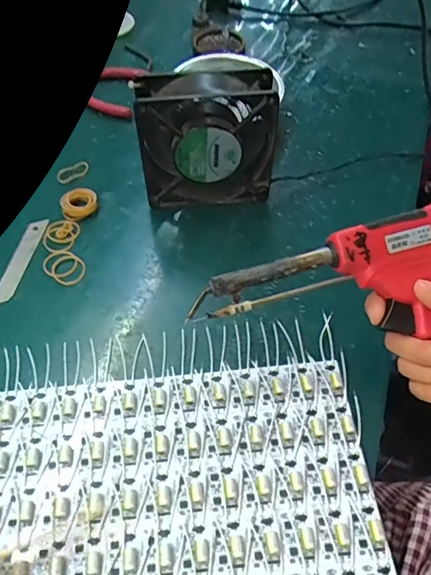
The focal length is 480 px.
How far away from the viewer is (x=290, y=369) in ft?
1.24

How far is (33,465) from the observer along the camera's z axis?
1.096 ft

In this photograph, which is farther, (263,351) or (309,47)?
(309,47)

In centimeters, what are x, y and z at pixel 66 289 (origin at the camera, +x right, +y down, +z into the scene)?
(-13.2, 0.2, 42.6)

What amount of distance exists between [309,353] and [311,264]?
3.56 inches

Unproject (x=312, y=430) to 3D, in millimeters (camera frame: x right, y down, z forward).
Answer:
(70, 104, 348)

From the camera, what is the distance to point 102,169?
1.687ft

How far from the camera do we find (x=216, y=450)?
0.34m

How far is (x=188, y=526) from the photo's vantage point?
1.022 feet

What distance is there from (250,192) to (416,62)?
0.31 meters

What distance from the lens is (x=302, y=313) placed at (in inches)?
16.22

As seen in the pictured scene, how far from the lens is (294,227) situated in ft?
1.55

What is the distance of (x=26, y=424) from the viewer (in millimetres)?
351

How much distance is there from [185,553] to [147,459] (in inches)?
2.59

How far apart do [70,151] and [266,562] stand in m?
0.43

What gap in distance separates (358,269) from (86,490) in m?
0.24

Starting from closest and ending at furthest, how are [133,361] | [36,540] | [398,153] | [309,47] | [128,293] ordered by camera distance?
1. [36,540]
2. [133,361]
3. [128,293]
4. [398,153]
5. [309,47]

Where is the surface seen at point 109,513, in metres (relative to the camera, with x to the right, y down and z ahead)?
(-0.070, 0.150, 0.317)

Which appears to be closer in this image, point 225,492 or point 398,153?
point 225,492

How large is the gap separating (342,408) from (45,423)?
8.67 inches

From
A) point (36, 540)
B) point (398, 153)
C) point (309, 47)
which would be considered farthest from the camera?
point (309, 47)

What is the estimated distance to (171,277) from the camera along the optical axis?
43.9cm

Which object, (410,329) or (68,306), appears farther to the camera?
(68,306)
